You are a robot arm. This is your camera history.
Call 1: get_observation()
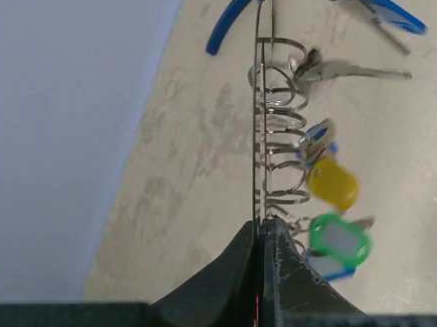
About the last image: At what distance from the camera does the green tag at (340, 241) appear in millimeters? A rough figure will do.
approximately 398 millimetres

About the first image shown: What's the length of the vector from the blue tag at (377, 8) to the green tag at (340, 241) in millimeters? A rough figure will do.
approximately 238 millimetres

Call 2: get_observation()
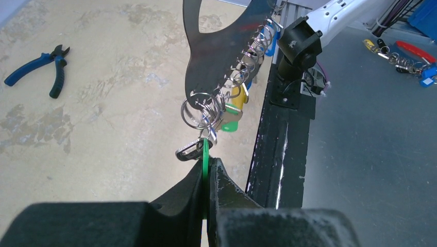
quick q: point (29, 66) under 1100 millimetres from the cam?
yes

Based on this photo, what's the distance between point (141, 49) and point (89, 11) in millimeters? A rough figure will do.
approximately 215 millimetres

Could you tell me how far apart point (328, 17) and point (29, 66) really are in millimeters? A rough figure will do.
approximately 665 millimetres

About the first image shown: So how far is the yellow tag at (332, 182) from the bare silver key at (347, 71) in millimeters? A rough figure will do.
approximately 118 millimetres

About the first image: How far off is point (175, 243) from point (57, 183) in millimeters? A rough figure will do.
approximately 242 millimetres

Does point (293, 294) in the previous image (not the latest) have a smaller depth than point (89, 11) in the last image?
yes

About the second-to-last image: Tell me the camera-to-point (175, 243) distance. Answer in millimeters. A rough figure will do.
approximately 589 millimetres

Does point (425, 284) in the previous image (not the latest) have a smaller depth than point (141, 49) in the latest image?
yes

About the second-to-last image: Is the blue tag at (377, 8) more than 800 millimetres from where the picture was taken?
no

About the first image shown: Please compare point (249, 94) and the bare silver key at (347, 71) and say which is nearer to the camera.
the bare silver key at (347, 71)

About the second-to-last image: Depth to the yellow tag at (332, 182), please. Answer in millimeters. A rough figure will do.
approximately 417 millimetres

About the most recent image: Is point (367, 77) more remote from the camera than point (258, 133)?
yes

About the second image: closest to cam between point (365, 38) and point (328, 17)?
point (328, 17)

